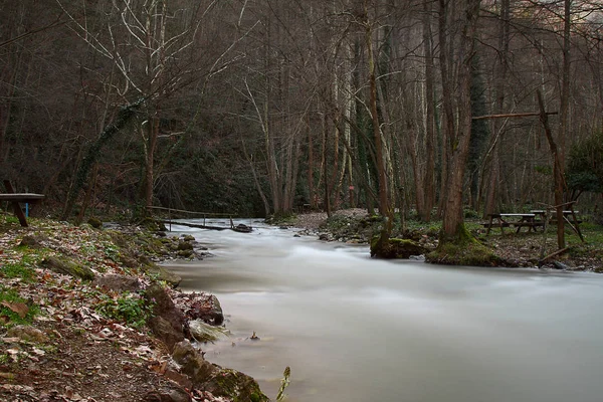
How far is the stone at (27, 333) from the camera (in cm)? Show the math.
Endpoints: (8, 330), (48, 339)
Physical size ~ 34.3 cm
Apparent size = sqrt((48 - 8)**2 + (339 - 330)**2) = 41 px
Focal length ~ 540 px
Depth = focal length * physical size / apparent size = 540 * 34.3 / 41 = 451.8 cm
